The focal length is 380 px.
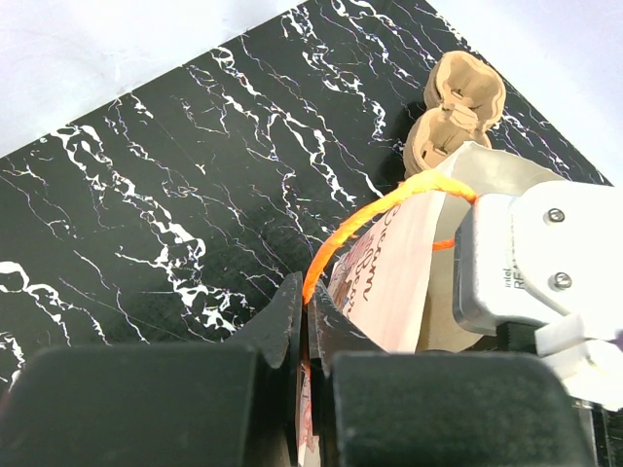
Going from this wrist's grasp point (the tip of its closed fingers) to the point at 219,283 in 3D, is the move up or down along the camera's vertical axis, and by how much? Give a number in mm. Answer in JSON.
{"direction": "down", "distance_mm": 31}

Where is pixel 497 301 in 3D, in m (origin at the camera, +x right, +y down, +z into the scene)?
(0.050, 0.017, 0.103)

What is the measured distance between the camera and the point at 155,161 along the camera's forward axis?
438 mm

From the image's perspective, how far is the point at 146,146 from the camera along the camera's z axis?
44.0 centimetres

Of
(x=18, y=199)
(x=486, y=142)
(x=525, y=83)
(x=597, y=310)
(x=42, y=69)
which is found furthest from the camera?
(x=525, y=83)

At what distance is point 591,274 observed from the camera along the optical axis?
101mm

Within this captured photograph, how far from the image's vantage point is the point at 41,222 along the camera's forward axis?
38.6 cm

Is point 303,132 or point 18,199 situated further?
point 303,132

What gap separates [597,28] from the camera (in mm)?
557

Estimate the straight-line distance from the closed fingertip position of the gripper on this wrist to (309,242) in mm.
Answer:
305

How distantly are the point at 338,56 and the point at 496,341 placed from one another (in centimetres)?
54.1

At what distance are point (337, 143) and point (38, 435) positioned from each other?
0.503 metres

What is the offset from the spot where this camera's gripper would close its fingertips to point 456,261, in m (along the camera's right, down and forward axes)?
(0.051, -0.011, -0.018)

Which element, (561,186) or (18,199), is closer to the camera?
(561,186)

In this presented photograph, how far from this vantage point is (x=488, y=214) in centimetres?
11.5

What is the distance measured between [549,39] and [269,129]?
0.486m

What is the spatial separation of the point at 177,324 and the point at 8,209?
0.208m

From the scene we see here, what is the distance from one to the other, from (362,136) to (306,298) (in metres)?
0.433

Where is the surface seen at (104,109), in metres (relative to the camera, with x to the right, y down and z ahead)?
(-0.245, -0.150, 0.442)

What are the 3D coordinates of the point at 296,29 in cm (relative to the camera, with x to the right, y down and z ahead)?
(-2.4, -30.6, 55.6)

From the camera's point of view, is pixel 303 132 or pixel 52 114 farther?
pixel 303 132

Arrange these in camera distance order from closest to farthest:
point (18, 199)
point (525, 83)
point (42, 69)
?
point (42, 69) < point (18, 199) < point (525, 83)

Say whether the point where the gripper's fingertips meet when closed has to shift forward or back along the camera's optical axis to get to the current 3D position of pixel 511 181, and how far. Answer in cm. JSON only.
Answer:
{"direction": "forward", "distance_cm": 7.8}

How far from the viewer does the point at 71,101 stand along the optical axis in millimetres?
405

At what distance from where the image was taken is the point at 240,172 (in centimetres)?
46.1

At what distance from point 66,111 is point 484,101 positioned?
20.92 inches

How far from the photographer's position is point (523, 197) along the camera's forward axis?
0.113m
